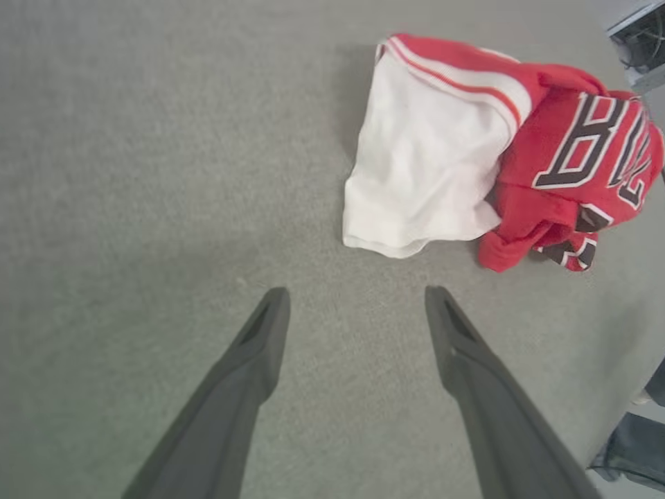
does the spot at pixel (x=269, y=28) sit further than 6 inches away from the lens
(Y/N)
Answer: Y
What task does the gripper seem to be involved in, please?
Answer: It seems to be getting ready to pick up or handle a piece of clothing.
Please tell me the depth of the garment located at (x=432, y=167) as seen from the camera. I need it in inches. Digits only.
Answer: 7.5
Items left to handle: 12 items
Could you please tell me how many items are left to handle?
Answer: There are 12 items left to handle.
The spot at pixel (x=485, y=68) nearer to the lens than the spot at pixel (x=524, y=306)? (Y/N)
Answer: Y
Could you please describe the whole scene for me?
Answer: A red and white piece of clothing with large dark lettering outlined in white lies on a plain grey surface. Two dark gripper fingers reach in from the bottom of the view. Part of a pale object with dark, wire-like shapes shows in the top right corner, and some dark blue material is at the lower right edge.
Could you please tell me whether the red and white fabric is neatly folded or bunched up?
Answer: The red and white fabric is bunched up rather than neatly folded.
